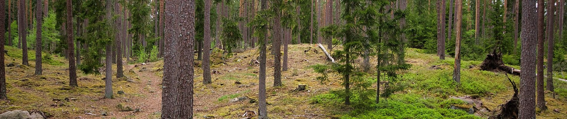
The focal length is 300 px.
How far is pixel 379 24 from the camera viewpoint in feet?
31.5

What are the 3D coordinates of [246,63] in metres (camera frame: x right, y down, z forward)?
(-2.82, 0.33, 22.89)

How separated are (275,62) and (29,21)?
146 feet

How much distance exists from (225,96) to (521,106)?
10.2 m

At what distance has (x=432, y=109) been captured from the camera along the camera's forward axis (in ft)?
33.5

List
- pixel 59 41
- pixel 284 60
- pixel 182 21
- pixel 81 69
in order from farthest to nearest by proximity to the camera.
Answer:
pixel 59 41 → pixel 284 60 → pixel 81 69 → pixel 182 21

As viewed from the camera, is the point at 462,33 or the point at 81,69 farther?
the point at 462,33

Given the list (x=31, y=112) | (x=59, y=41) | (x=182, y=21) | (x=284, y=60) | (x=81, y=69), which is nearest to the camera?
(x=182, y=21)

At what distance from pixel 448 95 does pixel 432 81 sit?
1.45 m

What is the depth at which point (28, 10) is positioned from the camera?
137 feet

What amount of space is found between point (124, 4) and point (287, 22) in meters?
9.44

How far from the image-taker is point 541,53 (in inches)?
394

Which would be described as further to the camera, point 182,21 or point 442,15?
point 442,15

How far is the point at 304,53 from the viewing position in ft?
80.5

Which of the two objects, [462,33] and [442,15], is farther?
[462,33]

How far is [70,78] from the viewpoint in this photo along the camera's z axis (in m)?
13.2

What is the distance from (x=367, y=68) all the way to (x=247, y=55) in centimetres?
1230

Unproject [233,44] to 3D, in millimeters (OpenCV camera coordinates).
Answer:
(-1485, -436, 8984)

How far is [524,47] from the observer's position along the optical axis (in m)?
8.26

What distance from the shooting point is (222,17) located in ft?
29.0

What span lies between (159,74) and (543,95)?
21000 millimetres

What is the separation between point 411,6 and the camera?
24531 millimetres

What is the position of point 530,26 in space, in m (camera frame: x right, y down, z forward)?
(6.55, -0.87, 8.07)
